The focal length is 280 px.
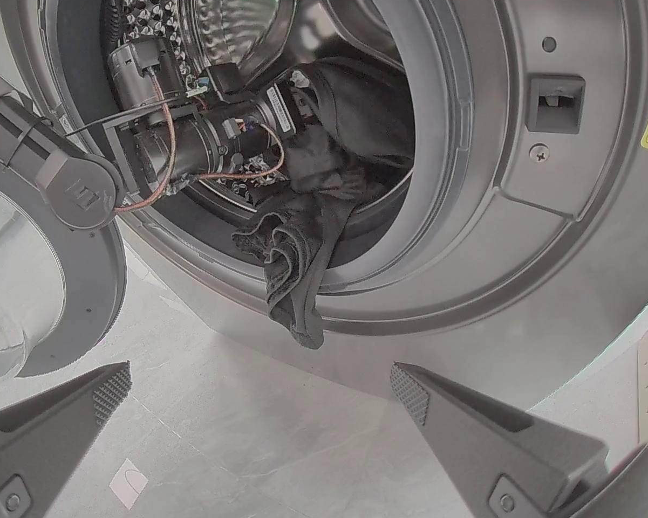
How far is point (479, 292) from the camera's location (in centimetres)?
17.2

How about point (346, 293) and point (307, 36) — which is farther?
point (307, 36)

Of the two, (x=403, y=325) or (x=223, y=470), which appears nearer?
(x=403, y=325)

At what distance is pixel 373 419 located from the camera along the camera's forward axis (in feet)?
1.450

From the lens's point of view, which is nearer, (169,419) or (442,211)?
(442,211)

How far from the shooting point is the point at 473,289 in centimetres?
17.3

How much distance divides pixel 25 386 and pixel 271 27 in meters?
1.231

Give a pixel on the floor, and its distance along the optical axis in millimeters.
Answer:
[254, 478], 402 millimeters

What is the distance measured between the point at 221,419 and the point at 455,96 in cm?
58.3

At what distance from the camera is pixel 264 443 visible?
17.39 inches

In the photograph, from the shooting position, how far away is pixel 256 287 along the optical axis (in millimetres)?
307

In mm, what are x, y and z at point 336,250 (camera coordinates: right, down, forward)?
(11, -7, 241)

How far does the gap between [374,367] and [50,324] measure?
1.448 feet

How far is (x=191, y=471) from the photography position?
414 millimetres

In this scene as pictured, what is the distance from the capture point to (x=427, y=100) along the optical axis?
0.319 feet

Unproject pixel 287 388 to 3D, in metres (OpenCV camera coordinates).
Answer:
(-0.059, 0.243, 0.504)

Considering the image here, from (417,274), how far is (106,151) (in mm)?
302

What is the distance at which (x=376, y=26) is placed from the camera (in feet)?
0.910
